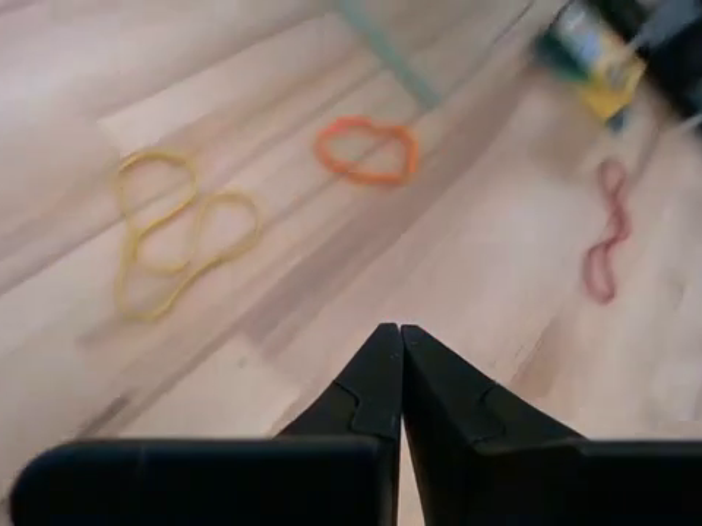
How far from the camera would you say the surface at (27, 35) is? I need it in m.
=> That's 0.225 m.
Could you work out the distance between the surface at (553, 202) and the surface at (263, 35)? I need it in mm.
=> Around 236 mm, point to point.
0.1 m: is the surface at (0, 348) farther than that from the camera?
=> yes
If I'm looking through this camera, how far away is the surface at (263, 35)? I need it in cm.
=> Approximately 29.0 cm.
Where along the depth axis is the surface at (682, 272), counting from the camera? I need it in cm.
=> Its depth is about 40.1 cm.
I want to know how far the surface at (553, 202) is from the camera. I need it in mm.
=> Looks like 357 mm.
